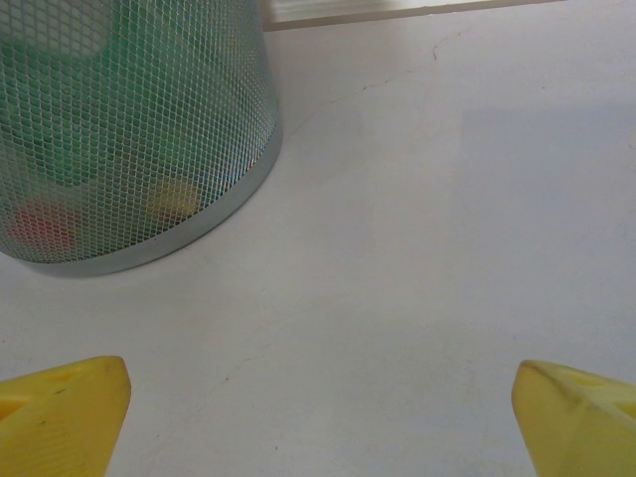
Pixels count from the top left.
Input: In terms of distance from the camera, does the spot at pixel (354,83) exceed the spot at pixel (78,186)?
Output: yep
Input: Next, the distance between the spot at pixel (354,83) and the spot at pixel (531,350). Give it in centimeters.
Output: 23.2
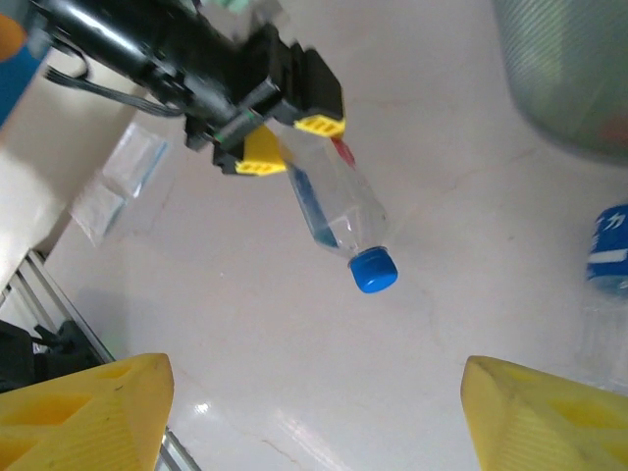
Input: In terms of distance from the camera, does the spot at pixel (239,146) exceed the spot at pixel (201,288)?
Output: nope
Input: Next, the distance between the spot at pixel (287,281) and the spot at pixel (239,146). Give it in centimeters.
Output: 14.9
